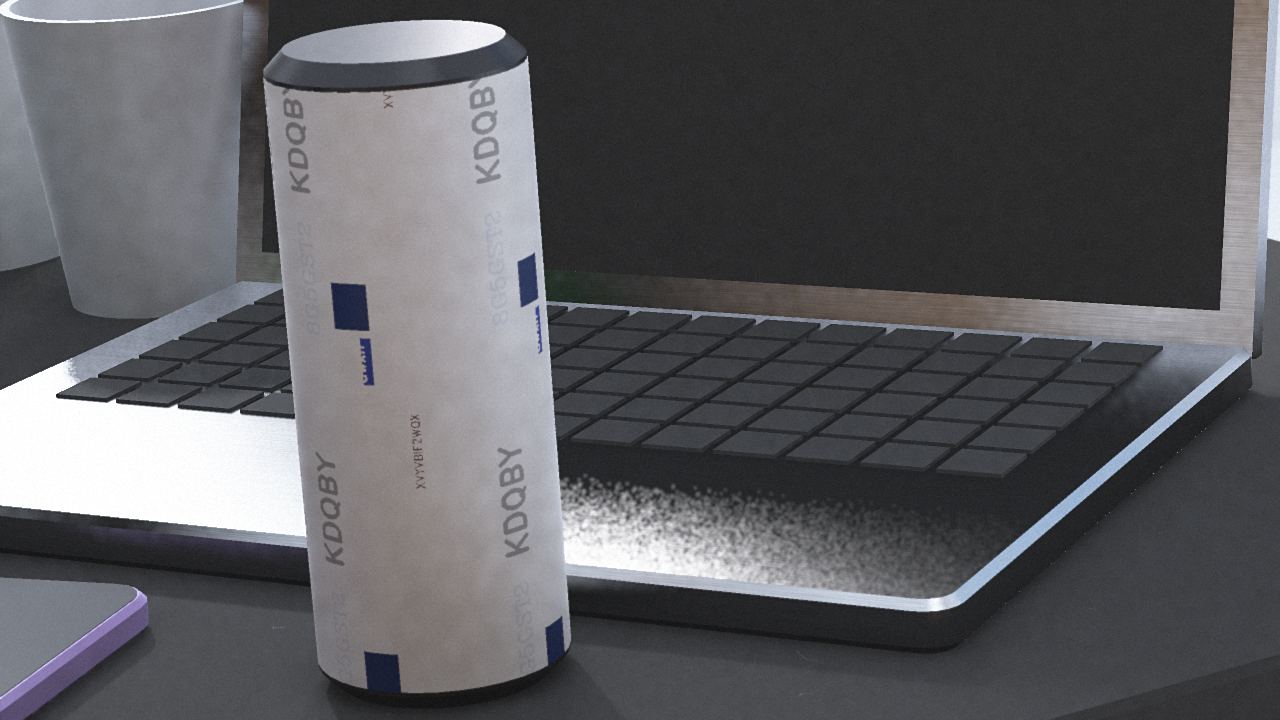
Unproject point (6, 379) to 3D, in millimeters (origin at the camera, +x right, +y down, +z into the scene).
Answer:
(-176, 5, 1015)

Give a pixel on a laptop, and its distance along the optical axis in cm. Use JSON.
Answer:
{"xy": [764, 307], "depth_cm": 98.2}

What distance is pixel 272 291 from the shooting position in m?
1.04

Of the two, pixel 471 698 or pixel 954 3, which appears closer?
pixel 471 698

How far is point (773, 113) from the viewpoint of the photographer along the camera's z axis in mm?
977

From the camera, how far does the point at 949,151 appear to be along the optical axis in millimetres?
955

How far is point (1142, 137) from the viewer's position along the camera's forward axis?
0.93 m

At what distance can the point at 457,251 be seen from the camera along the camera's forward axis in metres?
0.72

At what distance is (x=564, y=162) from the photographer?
1.01 metres

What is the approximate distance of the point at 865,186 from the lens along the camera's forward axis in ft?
3.17

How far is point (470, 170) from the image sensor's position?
715 millimetres

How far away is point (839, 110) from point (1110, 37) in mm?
78

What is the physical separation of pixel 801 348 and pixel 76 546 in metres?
0.20

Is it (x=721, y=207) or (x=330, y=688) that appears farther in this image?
(x=721, y=207)

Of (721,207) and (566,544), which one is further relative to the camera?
(721,207)

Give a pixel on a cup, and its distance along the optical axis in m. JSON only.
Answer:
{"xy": [135, 144], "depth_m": 1.050}

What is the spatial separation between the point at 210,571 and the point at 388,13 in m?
0.25

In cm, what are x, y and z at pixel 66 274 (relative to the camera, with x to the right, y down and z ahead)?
(-17.0, -2.5, 108.5)

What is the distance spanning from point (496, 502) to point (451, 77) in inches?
3.44
